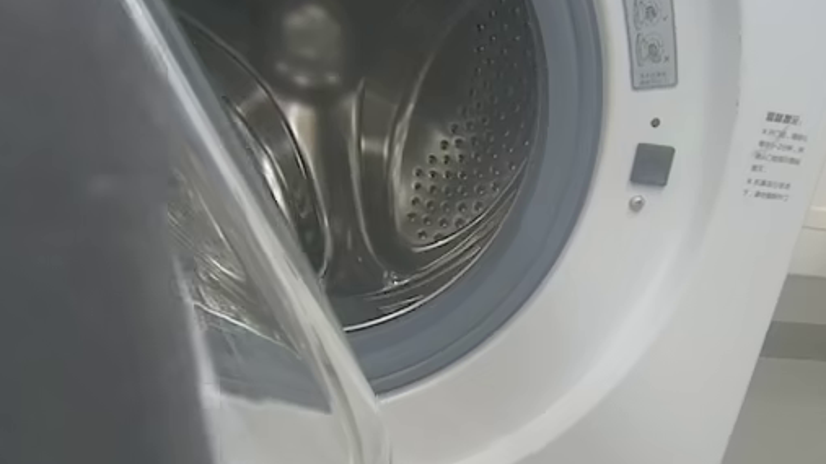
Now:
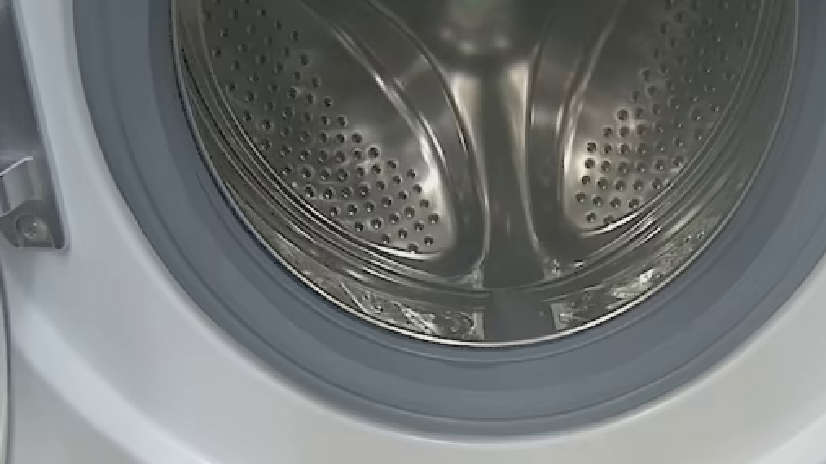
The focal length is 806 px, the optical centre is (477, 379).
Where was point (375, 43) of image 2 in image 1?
[217, 74]
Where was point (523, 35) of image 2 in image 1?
[350, 72]
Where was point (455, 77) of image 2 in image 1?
[291, 107]
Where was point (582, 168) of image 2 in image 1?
[411, 191]
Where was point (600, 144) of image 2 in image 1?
[426, 170]
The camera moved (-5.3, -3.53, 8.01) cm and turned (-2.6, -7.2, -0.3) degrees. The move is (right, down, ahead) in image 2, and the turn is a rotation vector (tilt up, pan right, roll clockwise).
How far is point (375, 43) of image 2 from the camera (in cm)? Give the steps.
Match in image 1: (217, 74)
Lens distortion: small
Corrected for the turn = (217, 74) rotated by (2.6, 7.2, 0.3) degrees = (323, 41)
Shift in x = 323 - 375 = -52 px
Pixels from centre = 323 - 477 = -154 px
Depth = (focal length * move right - pixels from centre * move ahead) / shift = (806 * (-5.3) - (-154) * 8.01) / (-52) = (-4271.8 - (-1233.54)) / (-52) = -3038.26 / (-52) = 58.4 cm
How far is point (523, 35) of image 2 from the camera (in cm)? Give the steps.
Match in image 1: (350, 72)
Lens distortion: small
Corrected for the turn = (350, 72) rotated by (2.6, 7.2, 0.3) degrees = (453, 33)
Shift in x = 453 - 523 = -70 px
Pixels from centre = 453 - 477 = -24 px
Depth = (focal length * move right - pixels from centre * move ahead) / shift = (806 * (-5.3) - (-24) * 8.01) / (-70) = (-4271.8 - (-192.24)) / (-70) = -4079.56 / (-70) = 58.3 cm
